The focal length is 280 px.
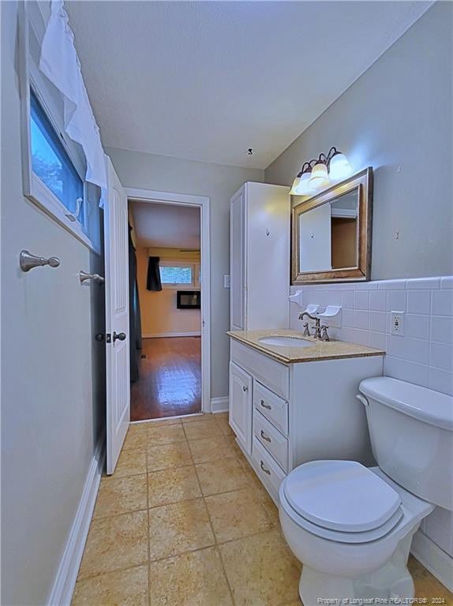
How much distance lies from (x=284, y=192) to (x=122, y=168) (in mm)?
1394

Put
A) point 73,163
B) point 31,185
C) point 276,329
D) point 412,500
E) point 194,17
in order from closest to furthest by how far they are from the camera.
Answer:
point 31,185 → point 412,500 → point 194,17 → point 73,163 → point 276,329

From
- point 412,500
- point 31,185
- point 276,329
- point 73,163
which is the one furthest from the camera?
point 276,329

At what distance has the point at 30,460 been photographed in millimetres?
802

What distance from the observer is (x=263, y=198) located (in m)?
2.31

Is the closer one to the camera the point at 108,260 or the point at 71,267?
the point at 71,267

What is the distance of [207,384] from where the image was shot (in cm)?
273

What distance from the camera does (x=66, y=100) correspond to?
3.43 ft

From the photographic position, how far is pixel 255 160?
265 cm

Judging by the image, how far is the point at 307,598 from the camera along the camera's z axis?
3.35 ft

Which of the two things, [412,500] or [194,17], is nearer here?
[412,500]

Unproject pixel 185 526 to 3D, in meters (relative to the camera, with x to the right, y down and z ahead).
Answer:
(-0.20, 1.10, 1.39)

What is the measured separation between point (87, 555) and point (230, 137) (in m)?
2.68

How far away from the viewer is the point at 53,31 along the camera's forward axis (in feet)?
2.94

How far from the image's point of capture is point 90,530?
4.50 feet

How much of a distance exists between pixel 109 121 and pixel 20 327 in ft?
6.14

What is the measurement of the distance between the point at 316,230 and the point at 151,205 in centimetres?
246

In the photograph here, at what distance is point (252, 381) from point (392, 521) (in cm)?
93

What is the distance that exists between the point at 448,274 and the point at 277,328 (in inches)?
53.4

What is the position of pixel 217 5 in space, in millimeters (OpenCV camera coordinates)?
(-39, -1266, 1204)

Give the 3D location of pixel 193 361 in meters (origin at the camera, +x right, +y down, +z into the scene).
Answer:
(-0.55, 1.00, 4.80)

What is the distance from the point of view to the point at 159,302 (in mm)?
7340
